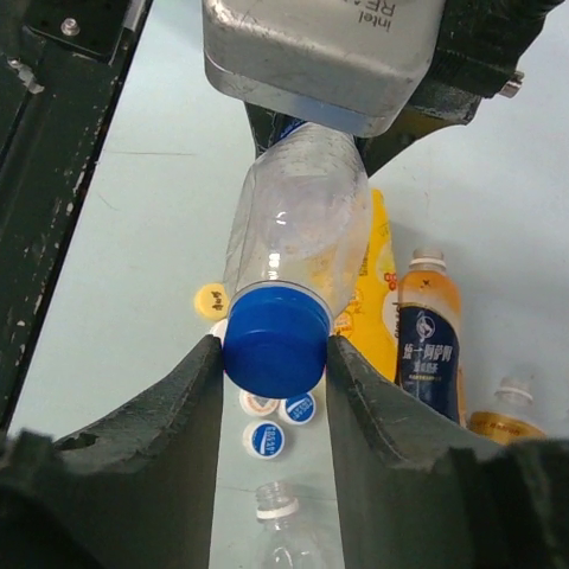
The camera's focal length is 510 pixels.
Put a dot at the midpoint of the blue cap at <280, 323> and the yellow bottle at <427, 289>: is the yellow bottle at <427, 289> to the dot's right or left?
[1] right
[2] left

[1] right

A mislabeled point sits on the blue cap at <280, 323> although it was supposed to mark the yellow bottle at <427, 289>. Is the mistake an offset to the right or left?
[1] right
[2] left

[2] left

